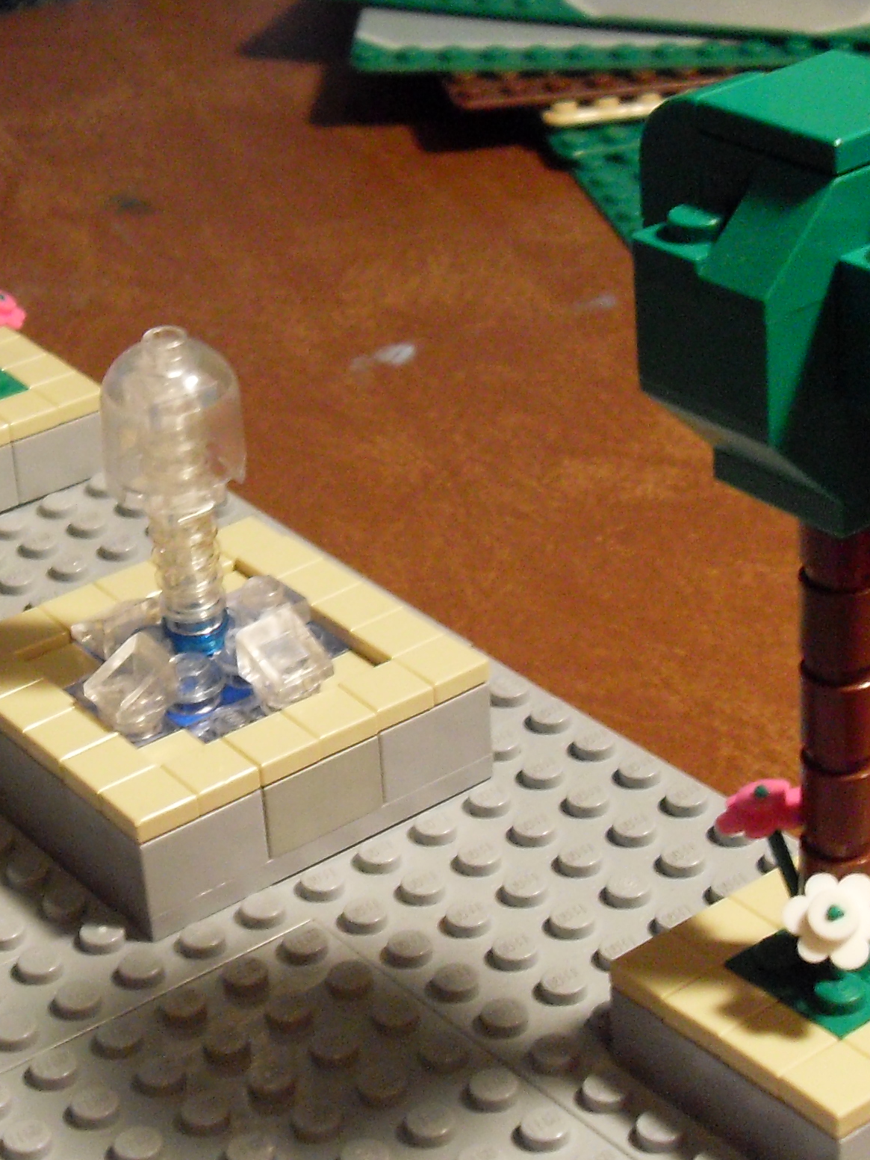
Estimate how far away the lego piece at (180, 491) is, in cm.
29.7
